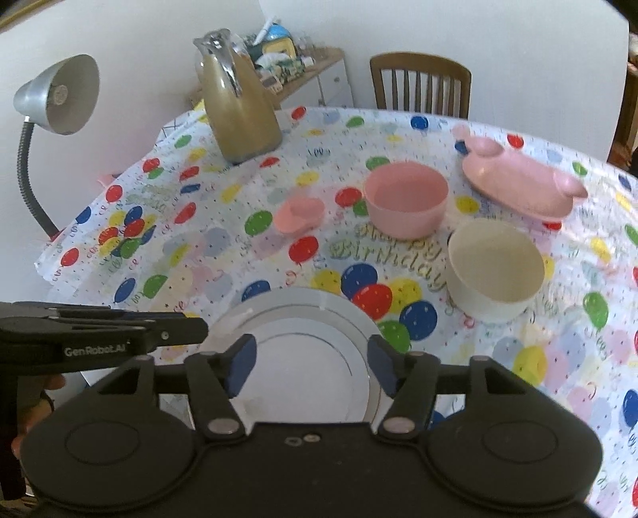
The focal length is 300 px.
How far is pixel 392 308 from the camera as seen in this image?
0.314 meters

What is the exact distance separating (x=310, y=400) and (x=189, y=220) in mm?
371

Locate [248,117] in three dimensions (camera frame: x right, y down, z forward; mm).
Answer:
(-126, -299, 514)

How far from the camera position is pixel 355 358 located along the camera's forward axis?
0.276m

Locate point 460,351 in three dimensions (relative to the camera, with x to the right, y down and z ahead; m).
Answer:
(0.149, 0.081, 0.266)

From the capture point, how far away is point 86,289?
1.358 feet

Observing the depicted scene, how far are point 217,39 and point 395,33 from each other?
0.885 meters

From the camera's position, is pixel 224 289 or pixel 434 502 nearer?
pixel 434 502

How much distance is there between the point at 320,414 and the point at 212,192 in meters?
0.433

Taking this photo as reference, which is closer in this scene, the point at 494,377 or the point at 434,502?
the point at 434,502

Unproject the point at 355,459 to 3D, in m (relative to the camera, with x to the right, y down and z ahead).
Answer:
(0.008, 0.035, 0.047)

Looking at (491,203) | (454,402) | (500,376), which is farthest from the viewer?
(491,203)

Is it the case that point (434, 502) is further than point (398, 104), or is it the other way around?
point (398, 104)

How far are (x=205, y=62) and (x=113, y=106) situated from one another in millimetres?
425

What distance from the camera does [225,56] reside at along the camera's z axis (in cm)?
40.4

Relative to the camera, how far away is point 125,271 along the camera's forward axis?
1.485 ft

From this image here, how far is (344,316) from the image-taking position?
29.5 cm

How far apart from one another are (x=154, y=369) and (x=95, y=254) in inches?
21.33

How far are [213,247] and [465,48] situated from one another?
1175 mm

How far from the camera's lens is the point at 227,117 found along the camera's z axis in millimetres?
502

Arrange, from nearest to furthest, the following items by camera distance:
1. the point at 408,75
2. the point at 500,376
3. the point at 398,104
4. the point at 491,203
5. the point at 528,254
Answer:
the point at 500,376, the point at 528,254, the point at 491,203, the point at 408,75, the point at 398,104

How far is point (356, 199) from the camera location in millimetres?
433

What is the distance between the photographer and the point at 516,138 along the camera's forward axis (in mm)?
461
